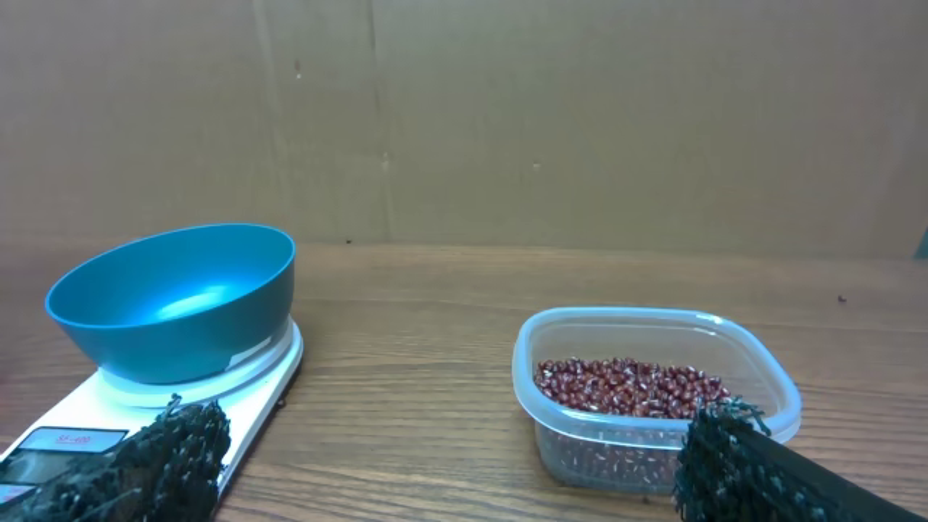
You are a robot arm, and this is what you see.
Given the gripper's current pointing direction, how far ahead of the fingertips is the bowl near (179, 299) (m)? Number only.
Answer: 0.29
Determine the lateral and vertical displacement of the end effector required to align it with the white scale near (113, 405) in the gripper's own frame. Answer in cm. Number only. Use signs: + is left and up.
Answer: (25, -16)
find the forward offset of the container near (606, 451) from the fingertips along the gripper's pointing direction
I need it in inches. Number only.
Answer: 5
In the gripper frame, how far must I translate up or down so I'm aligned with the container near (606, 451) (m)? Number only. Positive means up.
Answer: -0.13
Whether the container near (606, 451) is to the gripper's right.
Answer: yes
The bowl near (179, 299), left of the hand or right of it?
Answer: left
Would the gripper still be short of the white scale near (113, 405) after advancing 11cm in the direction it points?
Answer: yes
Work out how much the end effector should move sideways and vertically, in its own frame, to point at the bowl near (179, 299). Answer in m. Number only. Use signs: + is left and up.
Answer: (0.25, -0.14)
